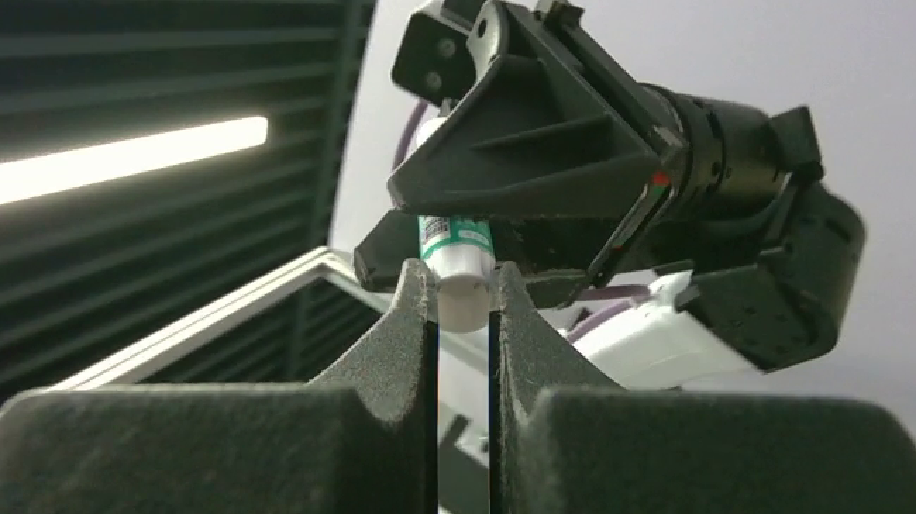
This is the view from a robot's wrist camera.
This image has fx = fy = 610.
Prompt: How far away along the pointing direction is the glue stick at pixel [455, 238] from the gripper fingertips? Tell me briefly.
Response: 18 mm.

